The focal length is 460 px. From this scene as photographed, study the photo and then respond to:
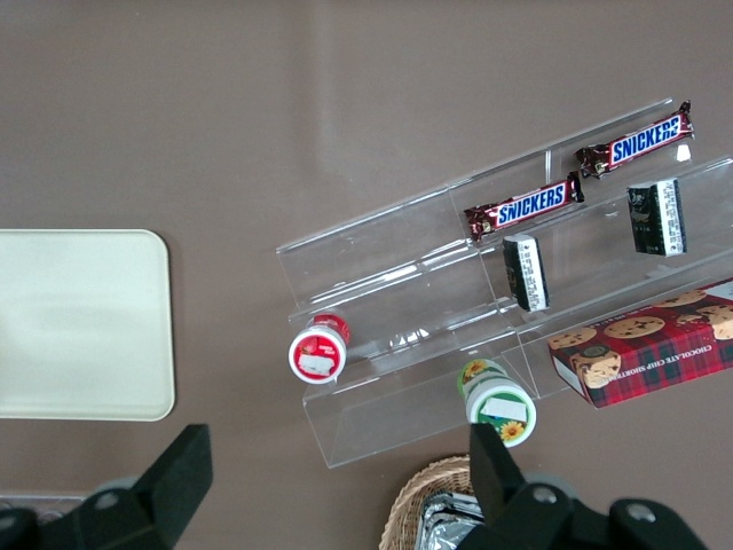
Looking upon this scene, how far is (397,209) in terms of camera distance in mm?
568

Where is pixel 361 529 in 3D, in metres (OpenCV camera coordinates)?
(-0.017, 0.355, 0.627)

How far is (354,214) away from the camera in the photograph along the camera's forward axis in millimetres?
572

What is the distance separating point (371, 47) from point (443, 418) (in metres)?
0.44

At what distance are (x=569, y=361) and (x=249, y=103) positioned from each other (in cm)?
46.4

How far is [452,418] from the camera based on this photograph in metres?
0.49

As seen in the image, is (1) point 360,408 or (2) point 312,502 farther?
(2) point 312,502

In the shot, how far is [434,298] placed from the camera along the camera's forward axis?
0.59m

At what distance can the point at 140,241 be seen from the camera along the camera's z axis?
0.59 meters

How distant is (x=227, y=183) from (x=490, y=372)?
15.60 inches

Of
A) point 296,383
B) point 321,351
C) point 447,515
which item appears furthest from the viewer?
point 296,383

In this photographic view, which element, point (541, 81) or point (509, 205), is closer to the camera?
point (509, 205)

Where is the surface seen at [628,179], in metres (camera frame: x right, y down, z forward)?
(0.304, -0.110, 0.546)

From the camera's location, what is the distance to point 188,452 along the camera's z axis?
124mm

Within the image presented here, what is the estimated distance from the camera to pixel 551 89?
549 mm

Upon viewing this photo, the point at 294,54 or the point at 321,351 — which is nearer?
the point at 321,351

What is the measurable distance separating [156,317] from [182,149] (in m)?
0.22

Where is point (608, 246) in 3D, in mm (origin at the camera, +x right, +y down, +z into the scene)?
(293, -31, 569)

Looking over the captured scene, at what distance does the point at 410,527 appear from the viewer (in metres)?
0.62

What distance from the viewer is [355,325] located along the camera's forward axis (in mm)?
590

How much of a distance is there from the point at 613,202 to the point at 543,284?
0.20 metres

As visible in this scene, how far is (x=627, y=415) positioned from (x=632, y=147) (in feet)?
1.11

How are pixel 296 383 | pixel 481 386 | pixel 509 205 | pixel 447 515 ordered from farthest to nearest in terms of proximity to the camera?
pixel 296 383, pixel 447 515, pixel 509 205, pixel 481 386
